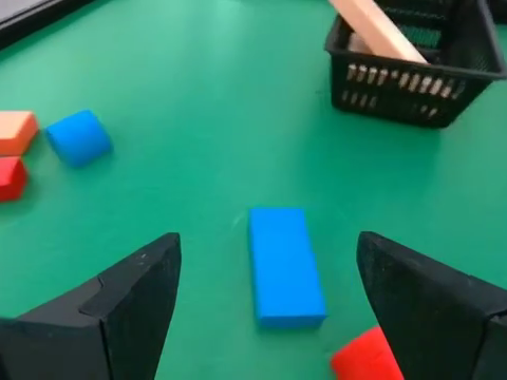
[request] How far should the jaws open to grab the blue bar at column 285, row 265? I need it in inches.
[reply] 1.2in
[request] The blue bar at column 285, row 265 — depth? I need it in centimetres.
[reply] 16.2cm
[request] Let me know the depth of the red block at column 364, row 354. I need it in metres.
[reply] 0.134m
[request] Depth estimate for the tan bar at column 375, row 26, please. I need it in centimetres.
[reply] 23.0cm
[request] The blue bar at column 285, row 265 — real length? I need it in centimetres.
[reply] 6.1cm
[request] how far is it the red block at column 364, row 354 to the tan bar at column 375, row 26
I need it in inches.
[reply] 8.1in
